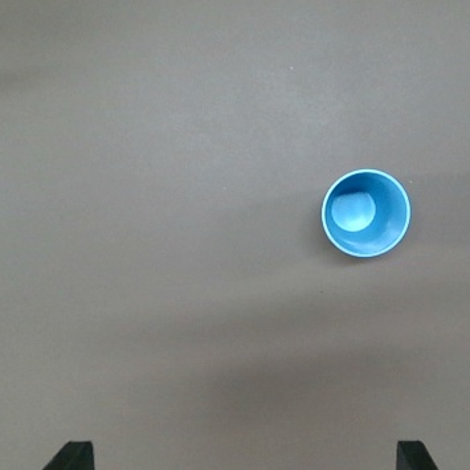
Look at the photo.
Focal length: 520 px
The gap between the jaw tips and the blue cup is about four hundred thirty-three millimetres.
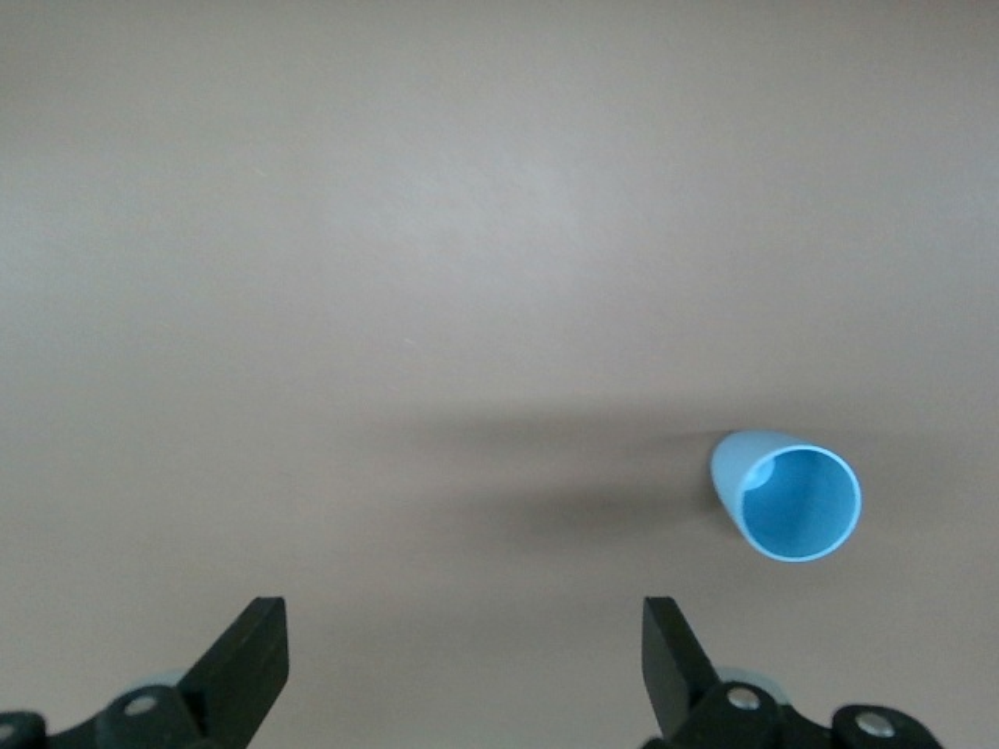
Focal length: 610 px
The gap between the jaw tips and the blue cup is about three hundred seventy-seven millimetres.
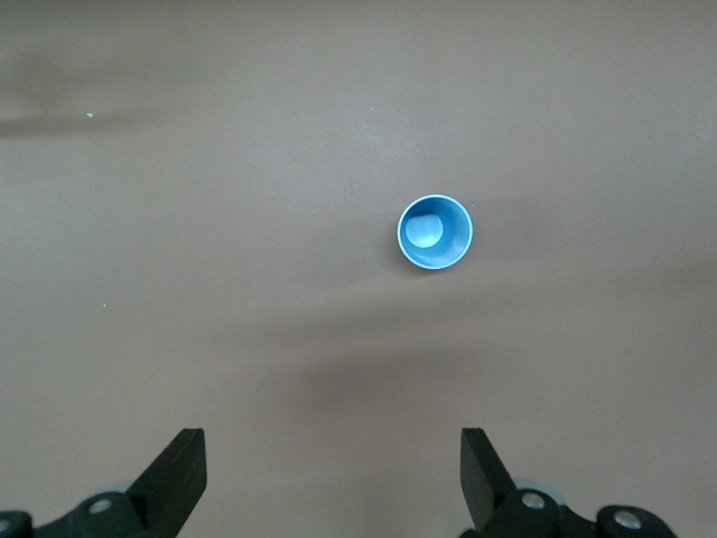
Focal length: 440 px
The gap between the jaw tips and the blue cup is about four hundred thirty-four millimetres.
